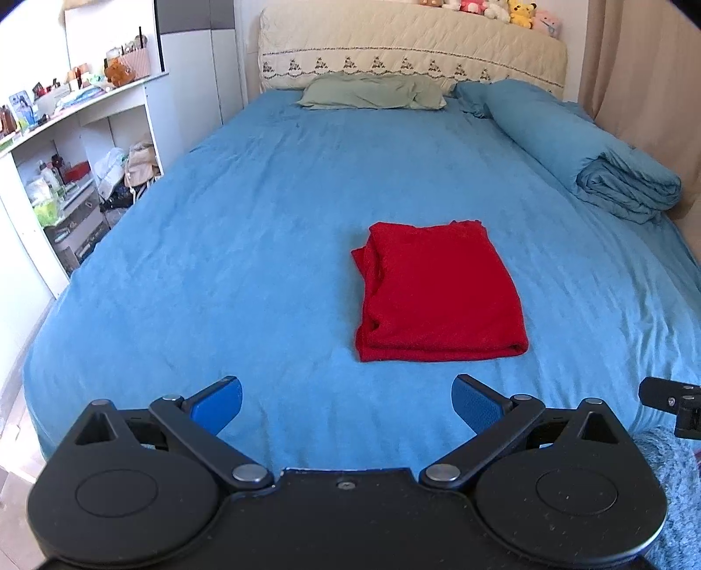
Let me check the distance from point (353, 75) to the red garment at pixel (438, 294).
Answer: about 150.3 cm
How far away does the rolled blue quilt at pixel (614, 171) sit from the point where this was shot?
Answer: about 62.6 cm
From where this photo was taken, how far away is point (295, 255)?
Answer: about 51.7 cm
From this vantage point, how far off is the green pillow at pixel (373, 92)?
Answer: about 124.9 cm
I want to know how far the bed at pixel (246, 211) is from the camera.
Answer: about 62.8 cm
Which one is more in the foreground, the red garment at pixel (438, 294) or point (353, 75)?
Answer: the red garment at pixel (438, 294)
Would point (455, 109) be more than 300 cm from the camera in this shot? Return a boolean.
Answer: false
